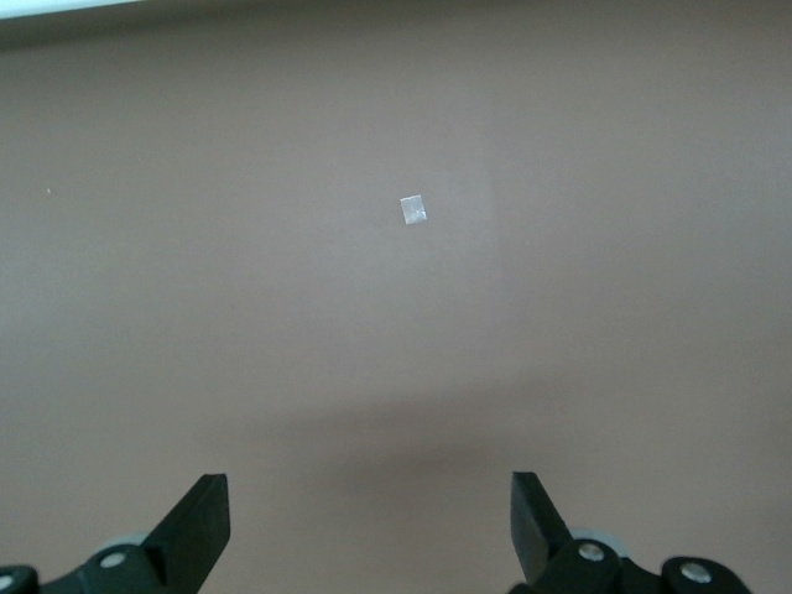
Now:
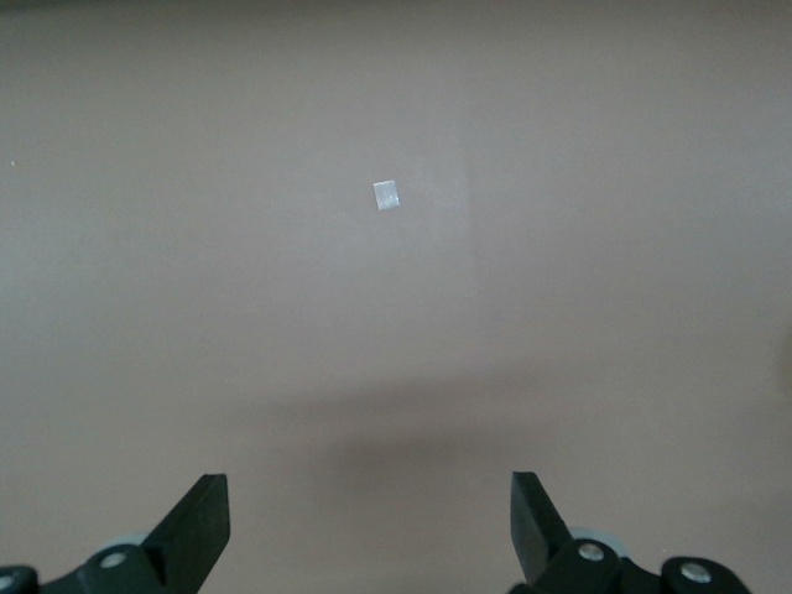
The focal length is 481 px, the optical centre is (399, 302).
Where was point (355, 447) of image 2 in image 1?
[389, 462]
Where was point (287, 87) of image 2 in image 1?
[314, 107]
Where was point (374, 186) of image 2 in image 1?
[401, 201]
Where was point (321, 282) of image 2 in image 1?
[350, 298]
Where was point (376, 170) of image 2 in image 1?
[403, 185]
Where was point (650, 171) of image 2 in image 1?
[674, 178]
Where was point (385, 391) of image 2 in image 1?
[417, 405]
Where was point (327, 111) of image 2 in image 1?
[353, 130]
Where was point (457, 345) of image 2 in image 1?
[487, 357]
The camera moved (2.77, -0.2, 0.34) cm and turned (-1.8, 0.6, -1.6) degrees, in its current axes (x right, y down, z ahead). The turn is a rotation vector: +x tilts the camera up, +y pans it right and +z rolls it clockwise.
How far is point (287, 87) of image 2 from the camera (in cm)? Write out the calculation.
In image 1: (314, 107)
Lens distortion: small
Without the rotation = (314, 107) rotated by (1.8, -0.6, 1.6) degrees = (313, 86)
Shift in x = 313 − 287 = 26 px
Pixels from centre = 313 − 399 = -86 px
Depth = (focal length × move right − pixels from centre × move ahead) ÷ shift = (481 × 2.77 − (-86) × 0.34) ÷ 26 = (1332.37 − (-29.24)) ÷ 26 = 1361.61 ÷ 26 = 52.4 cm
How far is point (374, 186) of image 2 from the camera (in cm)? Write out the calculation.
In image 1: (401, 201)
Lens distortion: small
Without the rotation = (401, 201) rotated by (1.8, -0.6, 1.6) degrees = (399, 185)
Shift in x = 399 − 374 = 25 px
Pixels from centre = 399 − 399 = 0 px
Depth = (focal length × move right − pixels from centre × move ahead) ÷ shift = (481 × 2.77 − 0 × 0.34) ÷ 25 = (1332.37 − 0) ÷ 25 = 1332.37 ÷ 25 = 53.3 cm
